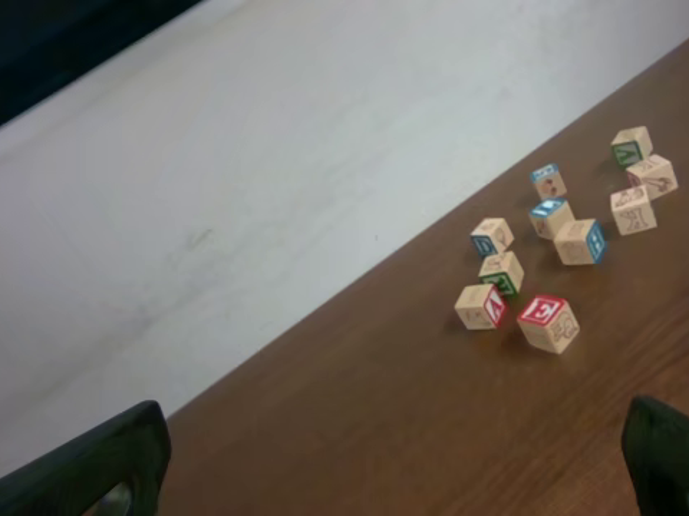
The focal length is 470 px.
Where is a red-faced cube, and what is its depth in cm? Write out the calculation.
Pixel: (549, 324)
Opposite edges: (529, 303), (569, 343)
Apparent span = √((569 − 529)² + (343 − 303)²) = 57 px
Physical span ≈ 4.2 cm
Distance from the camera = focal length × physical span / apparent span = 470 × 4.2 / 57 = 34.6 cm
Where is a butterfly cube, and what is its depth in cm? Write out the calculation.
Pixel: (580, 244)
Opposite edges: (554, 242), (605, 242)
Apparent span = 605 − 554 = 51 px
Physical span ≈ 4.5 cm
Distance from the camera = focal length × physical span / apparent span = 470 × 4.5 / 51 = 41.5 cm
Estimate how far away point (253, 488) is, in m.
0.420
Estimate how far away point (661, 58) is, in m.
0.730
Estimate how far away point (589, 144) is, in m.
0.619
